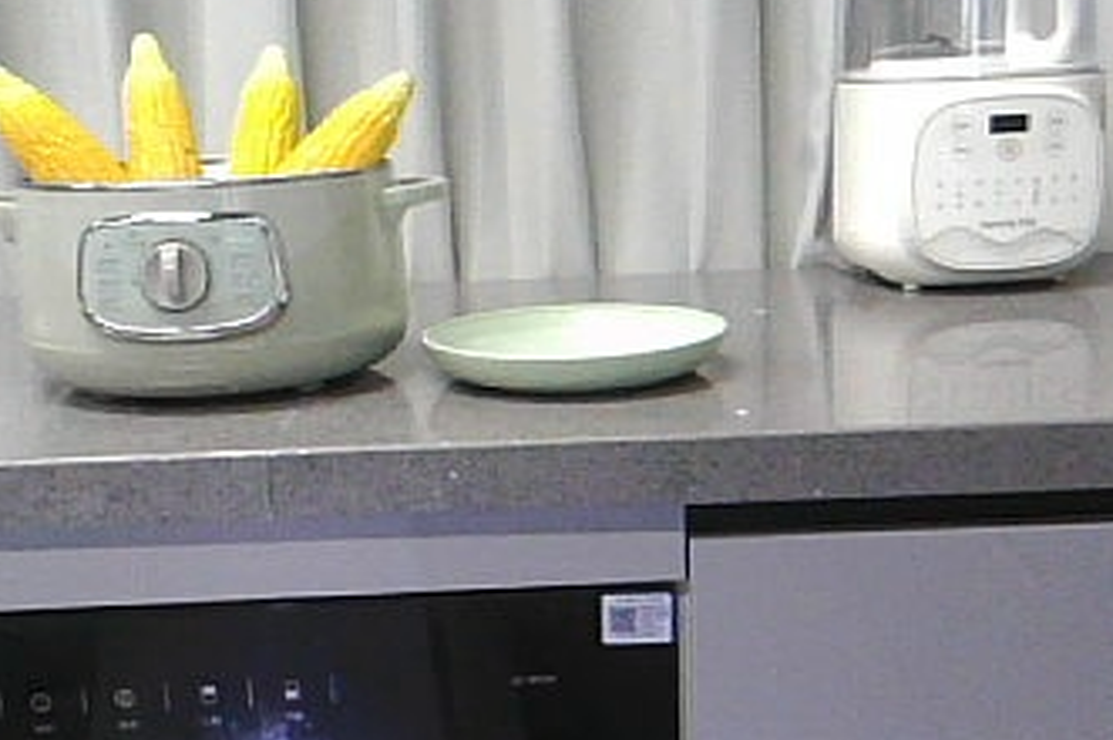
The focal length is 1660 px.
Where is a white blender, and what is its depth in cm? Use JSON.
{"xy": [970, 102], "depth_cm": 128.2}
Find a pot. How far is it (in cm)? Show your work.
Location: (183, 287)
Endpoints: (23, 296), (406, 274)
Span in the image = sqrt((406 - 23)**2 + (296 - 274)**2) = 384 px
True span ~ 23.4 cm
Depth = focal length * true span / span in the image = 1660 * 23.4 / 384 = 101.2 cm
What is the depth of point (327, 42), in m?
1.473
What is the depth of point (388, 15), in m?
1.468
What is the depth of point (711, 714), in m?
0.954
